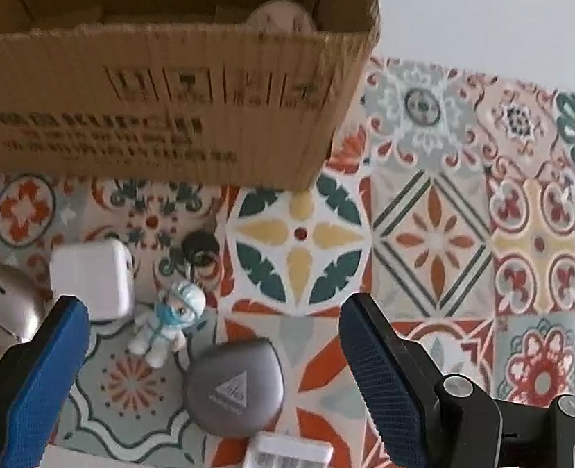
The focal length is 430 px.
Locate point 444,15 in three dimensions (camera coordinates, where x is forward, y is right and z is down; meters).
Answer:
(0.328, 0.148, -0.186)

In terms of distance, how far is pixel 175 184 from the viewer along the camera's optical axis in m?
0.262

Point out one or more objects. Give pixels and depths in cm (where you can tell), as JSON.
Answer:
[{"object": "open cardboard box", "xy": [137, 101], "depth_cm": 15.9}, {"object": "small black ring", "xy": [200, 246]}, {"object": "white square charger", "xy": [96, 278], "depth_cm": 21.4}, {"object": "grey rounded case", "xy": [236, 389], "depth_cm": 21.0}, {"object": "small astronaut figurine", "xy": [168, 319], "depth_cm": 21.7}]

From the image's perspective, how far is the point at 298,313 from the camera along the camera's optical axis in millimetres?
251

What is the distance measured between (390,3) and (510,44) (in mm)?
121

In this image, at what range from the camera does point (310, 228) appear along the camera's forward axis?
0.264 metres

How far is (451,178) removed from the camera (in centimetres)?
28.4

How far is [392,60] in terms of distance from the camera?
1.003ft

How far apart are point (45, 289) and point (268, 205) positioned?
0.496 ft

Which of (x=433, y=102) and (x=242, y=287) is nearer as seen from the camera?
(x=242, y=287)

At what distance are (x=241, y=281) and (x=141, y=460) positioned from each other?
0.126m

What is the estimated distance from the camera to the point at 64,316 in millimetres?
96

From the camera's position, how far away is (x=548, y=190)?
29.3 cm

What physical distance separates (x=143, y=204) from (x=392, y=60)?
0.705 ft

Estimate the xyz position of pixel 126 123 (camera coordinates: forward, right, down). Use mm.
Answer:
(177, -71, -49)

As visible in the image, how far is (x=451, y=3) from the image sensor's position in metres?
0.333

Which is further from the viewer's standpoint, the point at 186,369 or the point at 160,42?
the point at 186,369

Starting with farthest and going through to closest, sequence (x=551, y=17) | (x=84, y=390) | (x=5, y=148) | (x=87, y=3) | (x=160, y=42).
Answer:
(x=551, y=17) → (x=87, y=3) → (x=84, y=390) → (x=5, y=148) → (x=160, y=42)
